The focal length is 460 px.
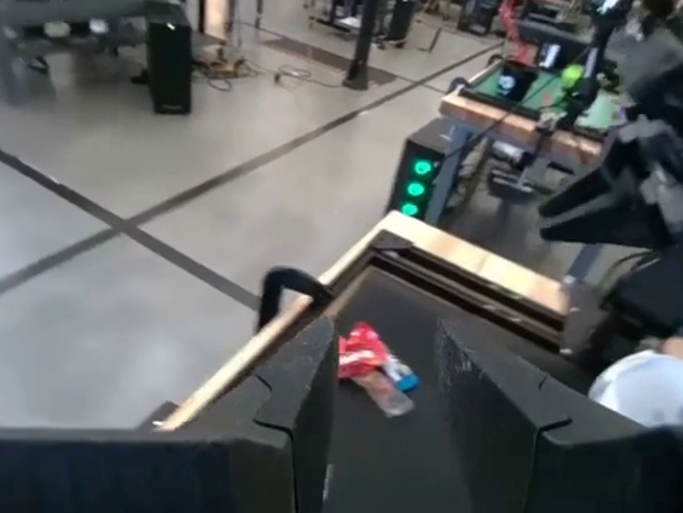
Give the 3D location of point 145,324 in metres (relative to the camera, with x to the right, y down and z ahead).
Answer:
(-0.712, 0.247, 1.680)

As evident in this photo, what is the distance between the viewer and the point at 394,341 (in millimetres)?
610

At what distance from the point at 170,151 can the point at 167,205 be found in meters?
0.611

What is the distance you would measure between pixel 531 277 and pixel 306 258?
1.467 metres

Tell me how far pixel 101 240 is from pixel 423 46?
16.745 feet

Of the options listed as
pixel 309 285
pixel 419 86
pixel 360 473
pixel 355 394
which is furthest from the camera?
pixel 419 86

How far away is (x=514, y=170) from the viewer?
2.581 metres

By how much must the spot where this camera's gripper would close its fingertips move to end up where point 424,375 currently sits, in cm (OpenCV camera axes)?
(9.2, 12.8, 46.3)

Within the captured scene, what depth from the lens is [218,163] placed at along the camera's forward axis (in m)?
2.753

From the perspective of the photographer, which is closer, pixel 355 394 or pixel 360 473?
pixel 360 473

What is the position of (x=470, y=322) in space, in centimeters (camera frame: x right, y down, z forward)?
(18.6, 9.6, 66.2)

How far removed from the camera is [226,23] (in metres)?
4.570

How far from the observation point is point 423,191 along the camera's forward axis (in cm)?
228.6

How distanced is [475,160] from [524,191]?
322mm

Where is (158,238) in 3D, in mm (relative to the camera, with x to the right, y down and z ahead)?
(-826, -80, 2092)

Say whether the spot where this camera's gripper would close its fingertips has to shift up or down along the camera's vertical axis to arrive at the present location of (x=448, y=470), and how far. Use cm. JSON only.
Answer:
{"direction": "down", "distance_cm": 20.4}

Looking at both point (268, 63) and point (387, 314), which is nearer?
point (387, 314)

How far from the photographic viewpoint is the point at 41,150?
99.35 inches

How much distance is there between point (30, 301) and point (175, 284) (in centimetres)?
50.1

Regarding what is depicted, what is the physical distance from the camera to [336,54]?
5.001 m

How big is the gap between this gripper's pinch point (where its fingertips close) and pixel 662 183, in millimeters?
248

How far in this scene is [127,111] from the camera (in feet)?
10.170

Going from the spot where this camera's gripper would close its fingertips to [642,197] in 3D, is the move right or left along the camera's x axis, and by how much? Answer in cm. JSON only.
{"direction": "right", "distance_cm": 17.7}

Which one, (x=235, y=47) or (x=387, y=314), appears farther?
(x=235, y=47)

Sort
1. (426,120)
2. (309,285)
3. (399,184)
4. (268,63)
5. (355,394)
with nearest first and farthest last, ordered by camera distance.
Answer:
(355,394) → (309,285) → (399,184) → (426,120) → (268,63)

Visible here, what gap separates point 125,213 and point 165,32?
1.422 meters

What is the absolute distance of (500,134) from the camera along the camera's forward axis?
157.3 cm
